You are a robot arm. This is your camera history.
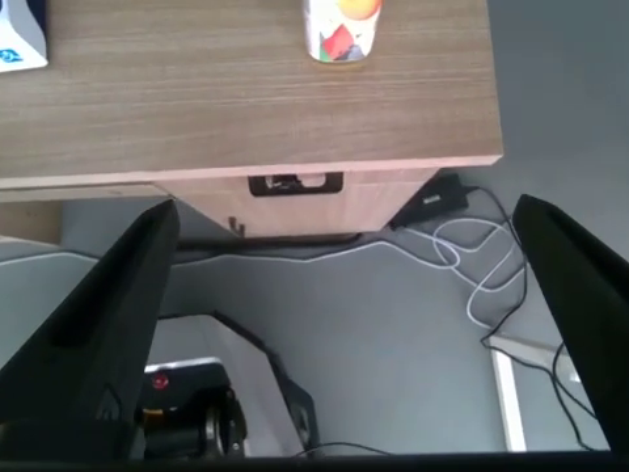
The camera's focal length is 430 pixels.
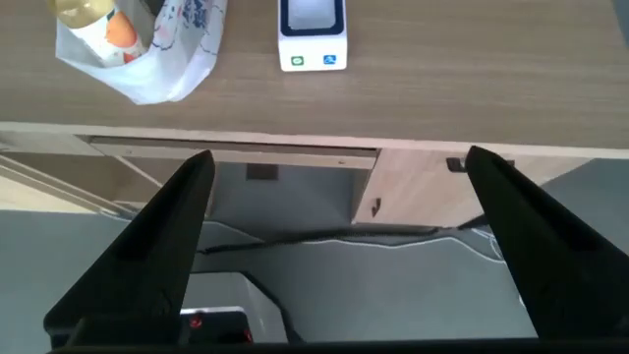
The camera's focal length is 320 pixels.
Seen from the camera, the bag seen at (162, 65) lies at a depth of 37.8 cm.
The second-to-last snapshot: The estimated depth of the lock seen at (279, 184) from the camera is 45.8 cm.
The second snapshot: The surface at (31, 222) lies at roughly 112.1 cm from the camera.
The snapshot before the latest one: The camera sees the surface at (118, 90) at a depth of 39.5 cm.
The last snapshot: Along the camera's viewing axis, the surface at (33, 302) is 102.9 cm out.
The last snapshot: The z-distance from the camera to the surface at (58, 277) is 105.2 cm.
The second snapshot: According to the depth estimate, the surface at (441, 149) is 44.9 cm from the camera.
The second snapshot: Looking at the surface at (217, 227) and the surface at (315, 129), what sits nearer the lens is the surface at (315, 129).
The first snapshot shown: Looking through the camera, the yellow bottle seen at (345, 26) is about 33.3 cm away.
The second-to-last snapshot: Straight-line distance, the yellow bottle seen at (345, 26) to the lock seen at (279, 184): 17.5 cm.
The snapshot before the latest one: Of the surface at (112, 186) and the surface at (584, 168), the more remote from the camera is the surface at (584, 168).
